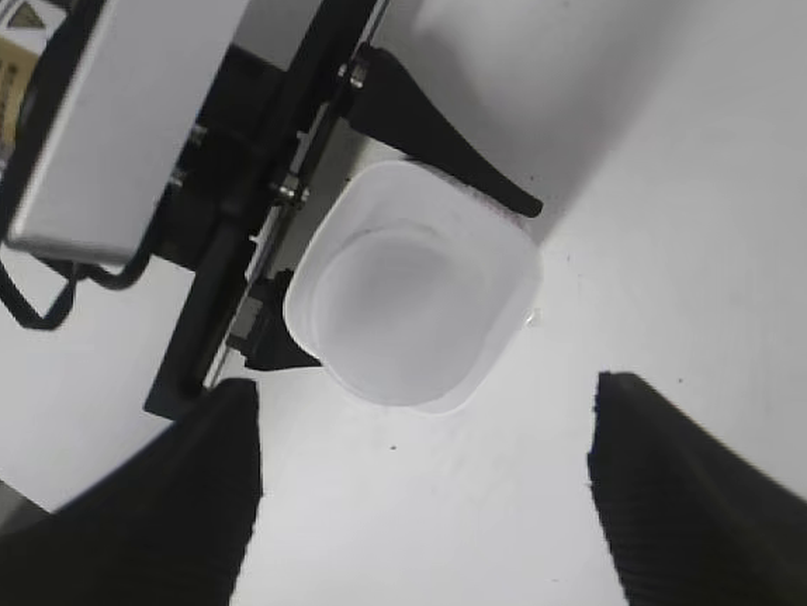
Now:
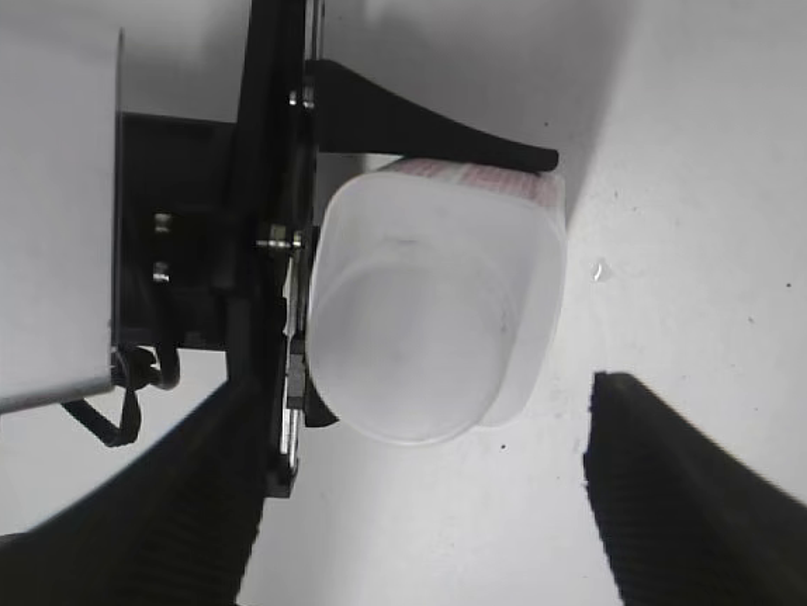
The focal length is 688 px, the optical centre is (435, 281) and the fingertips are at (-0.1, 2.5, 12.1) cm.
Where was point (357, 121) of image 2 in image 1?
[393, 114]
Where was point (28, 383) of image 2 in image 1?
[62, 232]
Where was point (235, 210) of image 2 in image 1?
[262, 148]
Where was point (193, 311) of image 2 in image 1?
[184, 223]
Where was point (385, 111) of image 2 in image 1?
[419, 114]
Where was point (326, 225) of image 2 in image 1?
[348, 191]
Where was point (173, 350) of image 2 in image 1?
[148, 256]
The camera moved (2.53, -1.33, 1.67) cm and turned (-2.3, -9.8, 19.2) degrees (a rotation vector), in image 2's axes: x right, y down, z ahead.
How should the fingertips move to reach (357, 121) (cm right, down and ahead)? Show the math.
In image 1: (393, 114)
Lens distortion: small
Corrected for the turn = (393, 114) rotated by (2.3, 9.8, -19.2) degrees = (451, 89)
Shift in x = 451 − 357 = 94 px
Pixels from centre = 451 − 435 = 16 px
Depth = (focal length × move right − pixels from centre × move ahead) ÷ shift = (688 × 2.53 − 16 × 1.67) ÷ 94 = (1740.64 − 26.72) ÷ 94 = 1713.92 ÷ 94 = 18.2 cm
Right of the camera = (x − centre x) × depth ÷ focal length = (357 − 435) × 18.2 ÷ 688 = -2.1 cm
Down from the camera = (y − centre y) × depth ÷ focal length = (121 − 281) × 18.2 ÷ 688 = -4.2 cm
From the fingertips = (right, down, depth) − fingertips = (-2.1, -4.2, 18.2) − (-0.1, 2.5, 12.1) = (-2.0, -6.7, 6.1) cm
Between the fingers? no
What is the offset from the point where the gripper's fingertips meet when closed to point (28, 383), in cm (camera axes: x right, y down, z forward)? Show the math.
In image 1: (62, 232)
Lens distortion: small
Corrected for the turn = (62, 232) rotated by (2.3, 9.8, -19.2) degrees = (201, 307)
Shift in x = 201 − 28 = 173 px
Pixels from centre = 201 − 435 = -234 px
Depth = (focal length × move right − pixels from centre × move ahead) ÷ shift = (688 × 2.53 − (-234) × 1.67) ÷ 173 = (1740.64 − (-390.78)) ÷ 173 = 2131.42 ÷ 173 = 12.3 cm
Right of the camera = (x − centre x) × depth ÷ focal length = (28 − 435) × 12.3 ÷ 688 = -7.3 cm
Down from the camera = (y − centre y) × depth ÷ focal length = (383 − 281) × 12.3 ÷ 688 = 1.8 cm
From the fingertips = (right, down, depth) − fingertips = (-7.3, 1.8, 12.3) − (-0.1, 2.5, 12.1) = (-7.2, -0.7, 0.2) cm
Between the fingers? no
